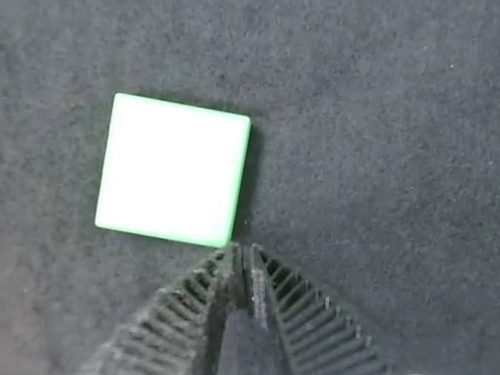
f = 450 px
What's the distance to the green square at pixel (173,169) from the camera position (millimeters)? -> It's 120 millimeters away.
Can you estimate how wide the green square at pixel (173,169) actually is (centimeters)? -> The green square at pixel (173,169): about 3.6 centimeters.
